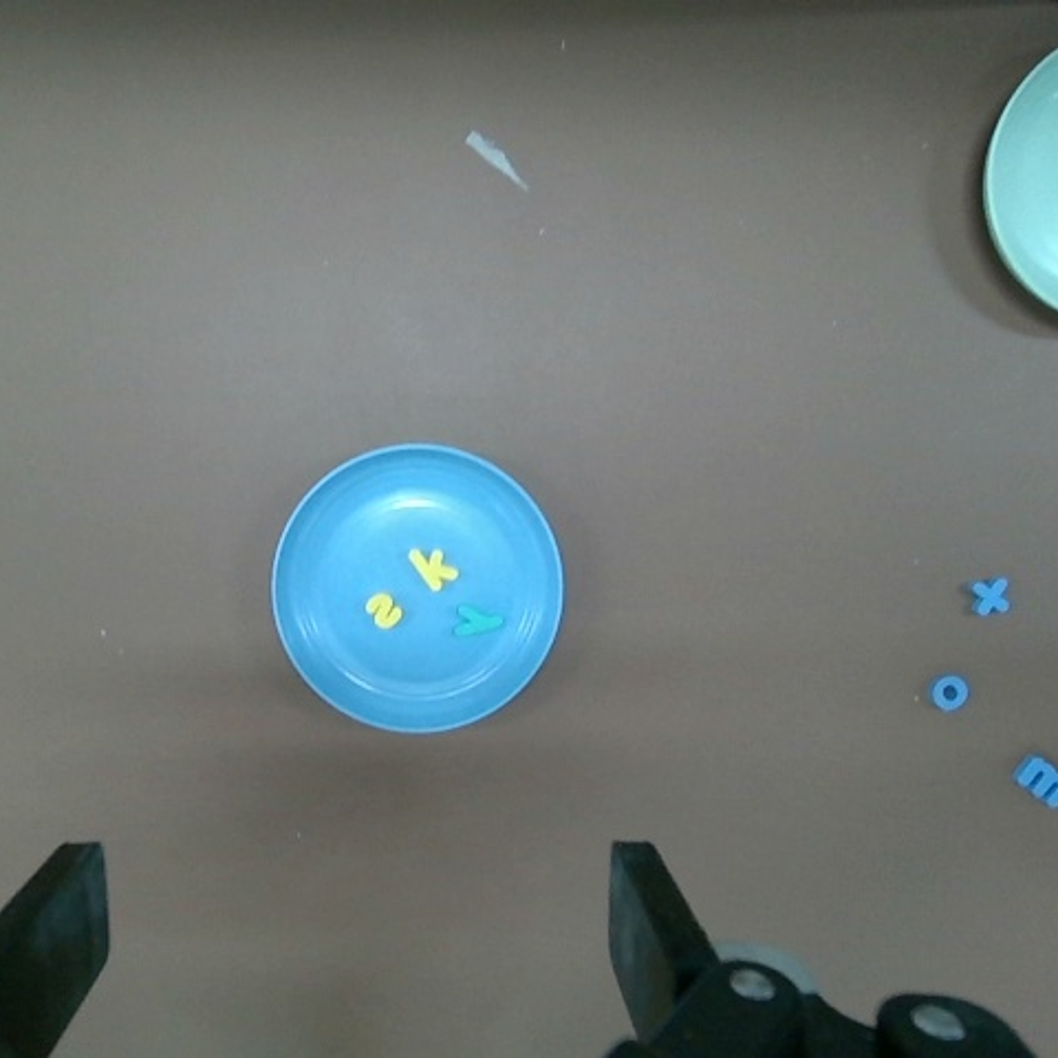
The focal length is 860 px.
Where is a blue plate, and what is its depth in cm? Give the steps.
Position in the image: (419, 574)
Edge pixels: (315, 486), (519, 690)
Apparent span = √((519 - 315)² + (690 - 486)²) = 288 px
Physical span ≈ 19.7 cm
Distance from the camera = focal length × physical span / apparent span = 860 × 19.7 / 288 = 58.8 cm
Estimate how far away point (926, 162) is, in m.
0.585
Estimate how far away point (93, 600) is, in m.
0.605
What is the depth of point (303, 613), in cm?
58.9
